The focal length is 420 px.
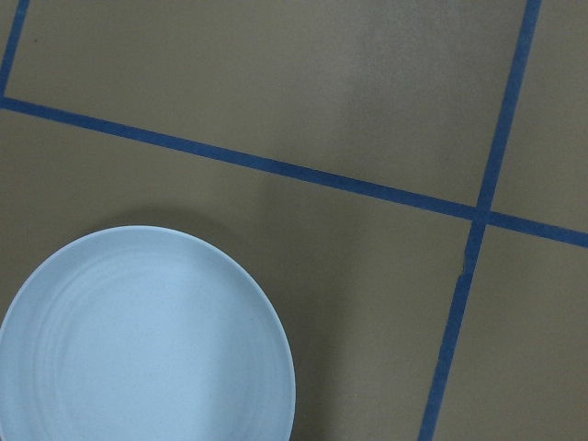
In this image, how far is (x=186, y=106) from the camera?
333 mm

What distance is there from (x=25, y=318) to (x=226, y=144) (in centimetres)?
20.0

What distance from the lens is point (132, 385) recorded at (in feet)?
1.06

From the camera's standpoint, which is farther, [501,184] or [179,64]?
[179,64]

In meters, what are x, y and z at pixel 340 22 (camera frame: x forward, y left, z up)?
(0.323, -0.034, 0.149)

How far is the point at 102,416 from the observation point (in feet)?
1.06

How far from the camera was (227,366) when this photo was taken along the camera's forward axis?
1.040 feet

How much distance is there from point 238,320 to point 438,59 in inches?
9.56

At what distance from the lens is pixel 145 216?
0.34 meters

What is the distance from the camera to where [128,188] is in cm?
33.7

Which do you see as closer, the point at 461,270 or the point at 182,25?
the point at 461,270

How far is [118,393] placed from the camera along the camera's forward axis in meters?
0.33

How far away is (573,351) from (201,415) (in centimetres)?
27.2

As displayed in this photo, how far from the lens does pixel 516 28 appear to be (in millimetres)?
308

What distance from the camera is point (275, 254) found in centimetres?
32.3

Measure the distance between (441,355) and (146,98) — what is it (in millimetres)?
297

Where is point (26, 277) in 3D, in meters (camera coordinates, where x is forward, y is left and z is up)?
(0.345, 0.219, -0.047)

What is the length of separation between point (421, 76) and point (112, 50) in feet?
0.80

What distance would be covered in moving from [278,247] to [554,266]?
0.647 ft

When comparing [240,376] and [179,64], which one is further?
[179,64]

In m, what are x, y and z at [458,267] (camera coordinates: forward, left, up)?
(0.306, -0.118, -0.035)
